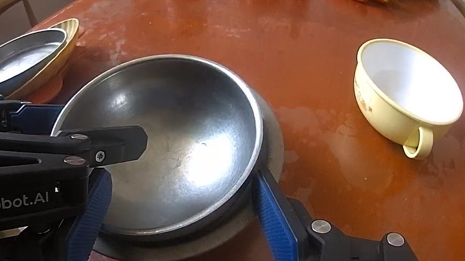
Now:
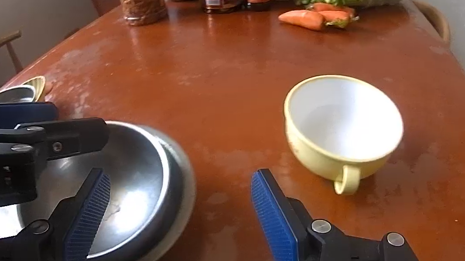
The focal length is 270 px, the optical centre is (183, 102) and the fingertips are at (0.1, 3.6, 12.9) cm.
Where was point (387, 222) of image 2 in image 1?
[445, 193]
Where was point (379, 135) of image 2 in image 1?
[442, 103]
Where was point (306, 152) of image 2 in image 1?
[382, 110]
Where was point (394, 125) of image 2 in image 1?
[454, 96]
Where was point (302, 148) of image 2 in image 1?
[378, 106]
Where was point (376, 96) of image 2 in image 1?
[436, 67]
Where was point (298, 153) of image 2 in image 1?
[370, 112]
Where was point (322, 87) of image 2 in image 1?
[384, 50]
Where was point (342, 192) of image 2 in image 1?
[416, 154]
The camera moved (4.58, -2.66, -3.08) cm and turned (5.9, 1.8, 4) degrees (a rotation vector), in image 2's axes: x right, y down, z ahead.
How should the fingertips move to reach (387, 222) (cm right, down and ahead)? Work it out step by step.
In image 1: (445, 193)
Lens distortion: too large to triangulate
Depth ≈ 15.9 cm
Right of the camera ≈ 17.0 cm
Down from the camera ≈ 10.0 cm
Offset = (right, down, depth) − fingertips = (17.0, 10.0, 15.9) − (0.1, 3.6, 12.9) = (16.9, 6.4, 3.0) cm
Between the fingers? no
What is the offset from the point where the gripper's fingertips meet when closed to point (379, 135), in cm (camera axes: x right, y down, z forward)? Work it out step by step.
In image 1: (442, 103)
Lens distortion: too large to triangulate
Depth ≈ 20.4 cm
Right of the camera ≈ 18.5 cm
Down from the camera ≈ 3.1 cm
Offset = (right, down, depth) − fingertips = (18.5, 3.1, 20.4) − (0.1, 3.6, 12.9) = (18.4, -0.5, 7.5) cm
Between the fingers? no
